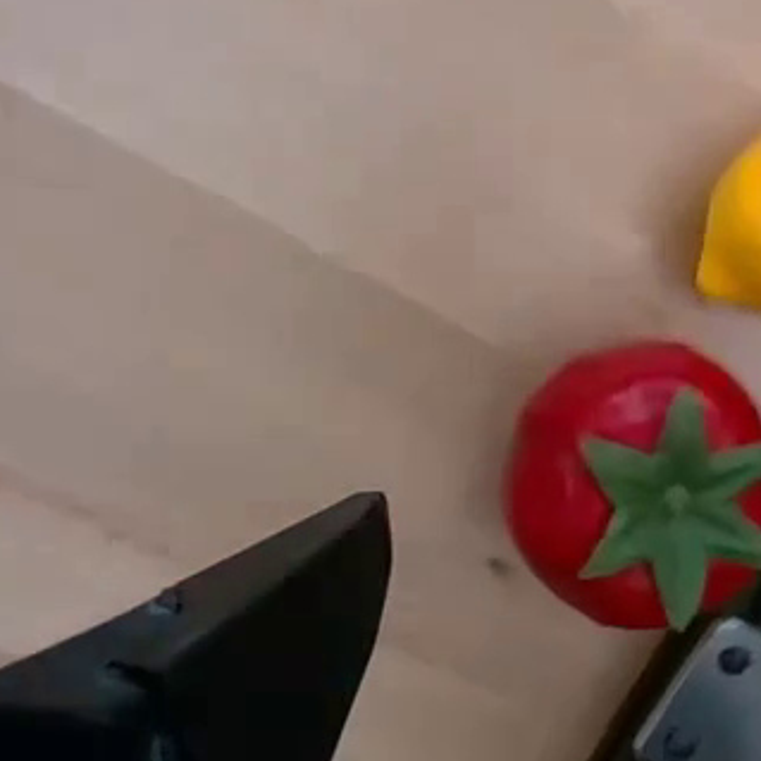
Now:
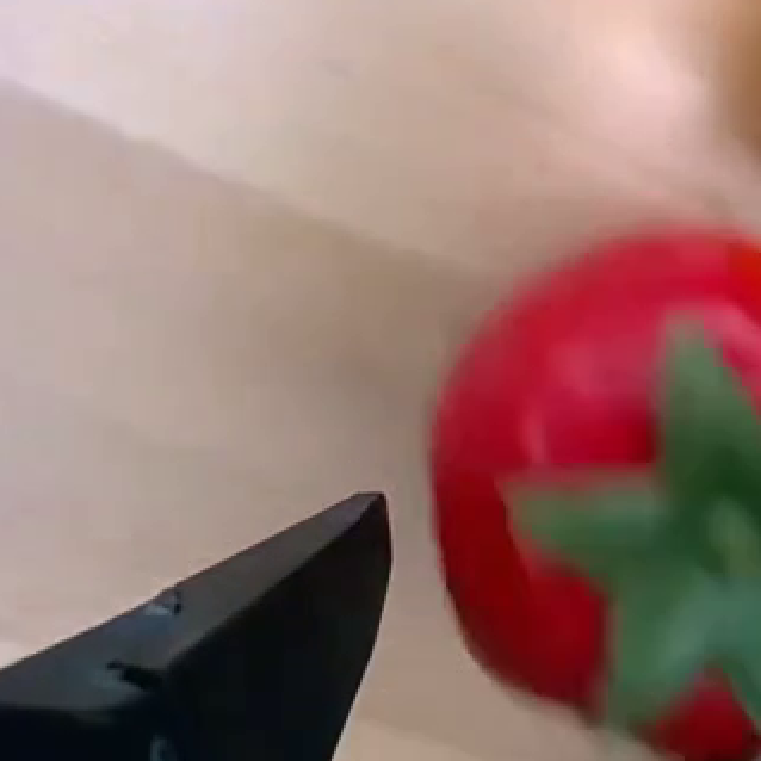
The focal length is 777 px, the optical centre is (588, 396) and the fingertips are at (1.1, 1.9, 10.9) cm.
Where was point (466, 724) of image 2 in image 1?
[470, 652]
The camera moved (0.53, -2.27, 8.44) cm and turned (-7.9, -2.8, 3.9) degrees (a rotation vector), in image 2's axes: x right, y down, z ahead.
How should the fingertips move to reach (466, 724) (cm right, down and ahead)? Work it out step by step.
In image 1: (470, 652)
Lens distortion: small
Corrected for the turn = (470, 652) rotated by (7.9, 2.8, -3.9) degrees = (525, 542)
Parallax in y = 542 - 724 = -182 px
Pixels from centre = 542 - 396 = 146 px
Depth = (focal length · move down - pixels from centre · move ahead) / parallax = (777 · (-2.27) - 146 · 8.44) / (-182) = (-1763.79 - 1232.24) / (-182) = -2996.03 / (-182) = 16.5 cm
Right of the camera = (x - centre x) · depth / focal length = (466 - 588) · 16.5 / 777 = -2.6 cm
Down from the camera = (y - centre y) · depth / focal length = (724 - 396) · 16.5 / 777 = 7.0 cm
From the fingertips = (right, down, depth) - fingertips = (-2.6, 7.0, 16.5) - (1.1, 1.9, 10.9) = (-3.7, 5.1, 5.6) cm
Between the fingers? no
